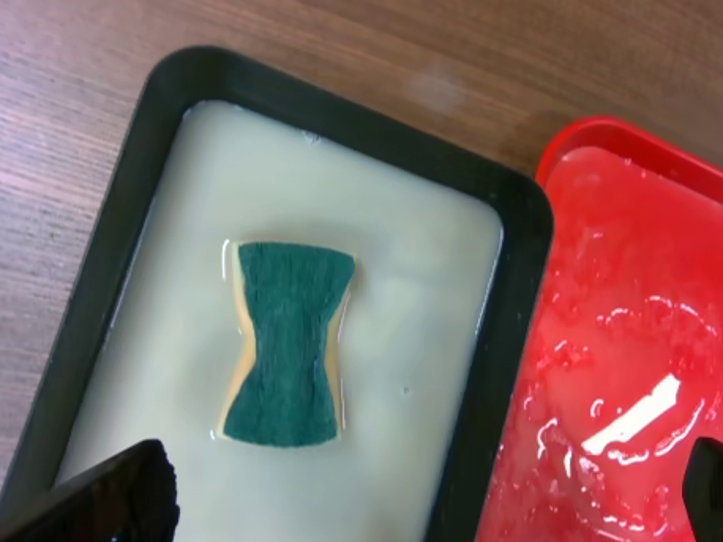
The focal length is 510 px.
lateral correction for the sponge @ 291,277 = left
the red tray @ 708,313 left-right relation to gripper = right
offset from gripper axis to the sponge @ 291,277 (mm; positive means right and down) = -59, 21
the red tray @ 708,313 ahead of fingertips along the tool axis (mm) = 221
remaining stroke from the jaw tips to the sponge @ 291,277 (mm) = 127
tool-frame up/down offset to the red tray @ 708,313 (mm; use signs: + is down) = 91
